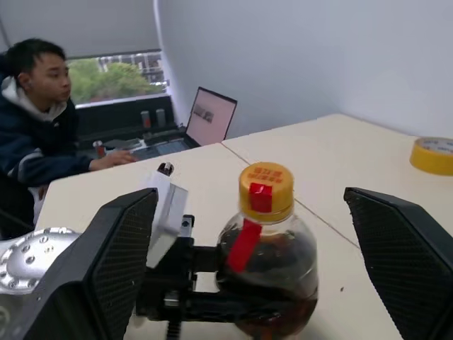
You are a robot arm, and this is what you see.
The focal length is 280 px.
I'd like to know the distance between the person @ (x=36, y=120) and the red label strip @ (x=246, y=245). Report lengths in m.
Around 1.065 m.

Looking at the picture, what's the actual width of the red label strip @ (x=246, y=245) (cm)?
Probably around 1.1 cm.

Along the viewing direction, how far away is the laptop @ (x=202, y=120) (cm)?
103.0 cm or so.

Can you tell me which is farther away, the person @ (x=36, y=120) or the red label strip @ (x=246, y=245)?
The person is more distant.

